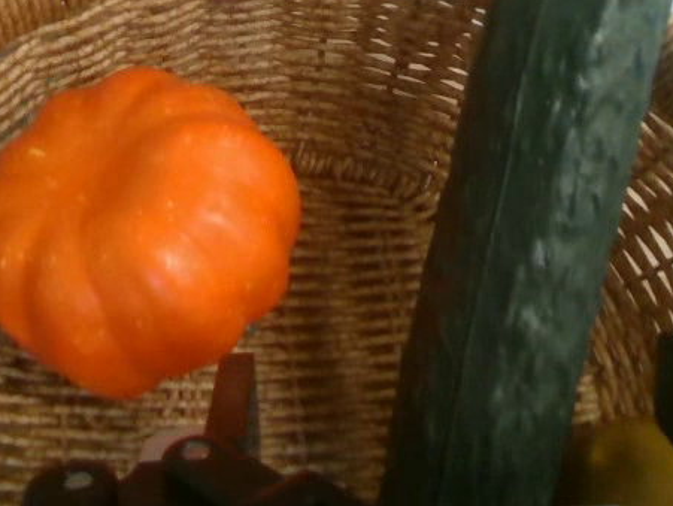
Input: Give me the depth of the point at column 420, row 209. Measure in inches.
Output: Maybe 10.6 in.
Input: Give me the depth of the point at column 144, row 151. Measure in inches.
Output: Maybe 7.7 in.
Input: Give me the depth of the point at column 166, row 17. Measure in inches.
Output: Maybe 9.3 in.
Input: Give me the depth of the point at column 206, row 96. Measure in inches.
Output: Maybe 8.3 in.
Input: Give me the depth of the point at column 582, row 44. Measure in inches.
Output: Maybe 7.1 in.
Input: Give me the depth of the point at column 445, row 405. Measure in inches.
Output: Maybe 7.3 in.
